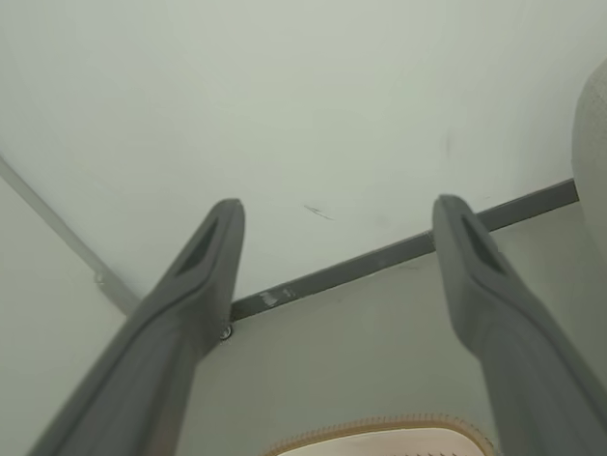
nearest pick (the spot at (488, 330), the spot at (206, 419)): the spot at (488, 330)
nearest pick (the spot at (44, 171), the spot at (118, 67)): the spot at (118, 67)
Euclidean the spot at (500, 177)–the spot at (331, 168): 28.6cm
